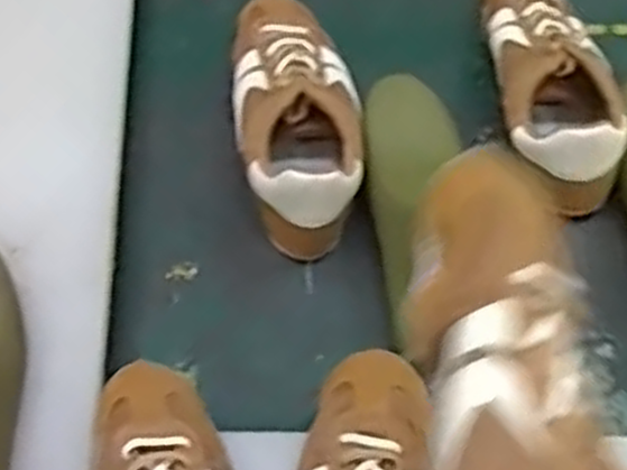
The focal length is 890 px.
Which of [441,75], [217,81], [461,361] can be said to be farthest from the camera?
[441,75]

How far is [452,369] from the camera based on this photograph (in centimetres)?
34.6

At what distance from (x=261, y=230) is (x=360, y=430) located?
0.224 metres

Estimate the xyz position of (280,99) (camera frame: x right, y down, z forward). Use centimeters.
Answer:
(-2.8, -10.7, 71.8)

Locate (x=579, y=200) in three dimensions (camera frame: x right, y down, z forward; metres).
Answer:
(0.213, -0.027, 0.751)

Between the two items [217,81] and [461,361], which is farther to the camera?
[217,81]

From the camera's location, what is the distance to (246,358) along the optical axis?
671 mm

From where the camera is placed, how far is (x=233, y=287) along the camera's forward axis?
0.700 meters

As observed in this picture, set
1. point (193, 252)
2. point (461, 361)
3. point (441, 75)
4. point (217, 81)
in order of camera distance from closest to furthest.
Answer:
point (461, 361) < point (193, 252) < point (217, 81) < point (441, 75)

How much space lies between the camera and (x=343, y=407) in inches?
22.24

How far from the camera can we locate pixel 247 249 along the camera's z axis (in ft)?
2.348

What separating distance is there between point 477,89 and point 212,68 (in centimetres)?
25.0

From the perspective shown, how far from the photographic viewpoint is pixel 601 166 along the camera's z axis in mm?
734

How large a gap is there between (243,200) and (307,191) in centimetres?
7.9

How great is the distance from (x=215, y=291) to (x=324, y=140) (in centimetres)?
16.1

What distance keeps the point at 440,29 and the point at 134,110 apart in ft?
1.044

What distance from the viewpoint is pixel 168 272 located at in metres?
0.700

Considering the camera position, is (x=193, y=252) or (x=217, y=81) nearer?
(x=193, y=252)

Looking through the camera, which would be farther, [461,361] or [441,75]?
[441,75]

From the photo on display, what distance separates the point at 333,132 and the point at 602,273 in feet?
0.809

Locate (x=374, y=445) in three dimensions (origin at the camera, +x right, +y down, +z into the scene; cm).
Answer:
(3.5, 12.8, 53.9)

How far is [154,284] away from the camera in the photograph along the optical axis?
0.692 metres

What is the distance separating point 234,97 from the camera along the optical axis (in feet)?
2.511
